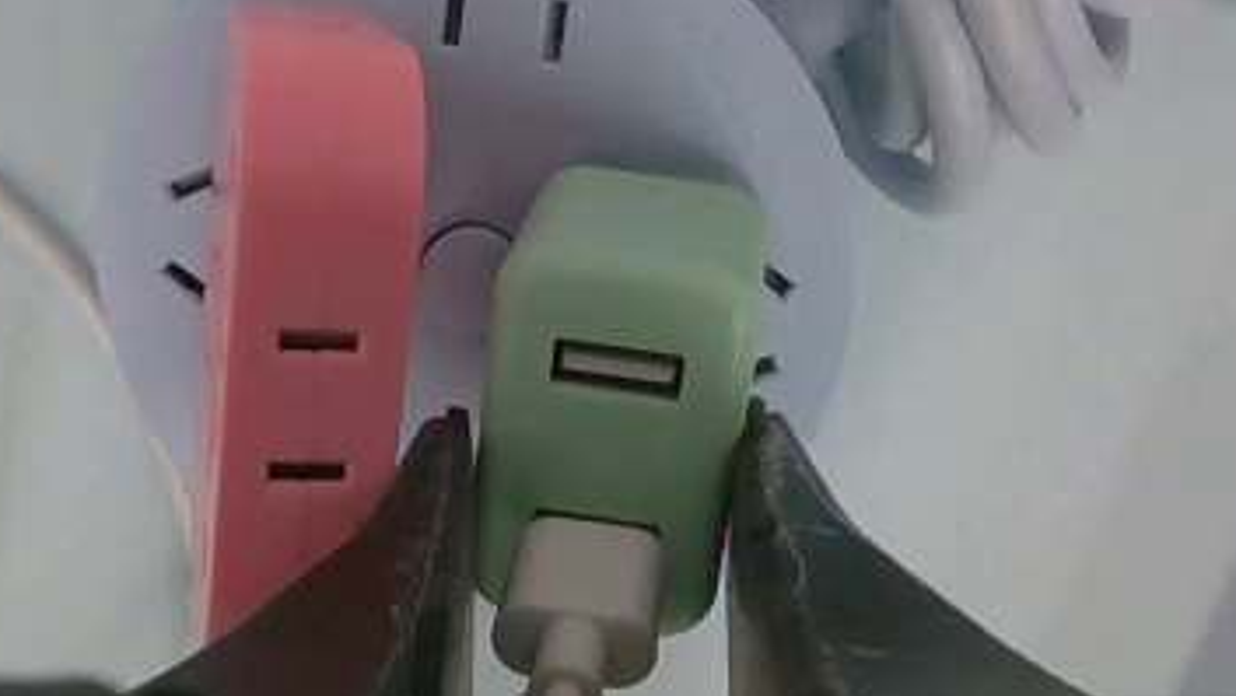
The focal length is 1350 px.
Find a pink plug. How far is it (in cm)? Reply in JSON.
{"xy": [320, 180], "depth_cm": 12.2}
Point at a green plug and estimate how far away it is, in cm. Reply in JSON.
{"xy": [625, 348], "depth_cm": 12.8}
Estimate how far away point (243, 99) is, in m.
0.12
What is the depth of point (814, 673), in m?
0.08
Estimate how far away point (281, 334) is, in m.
0.12
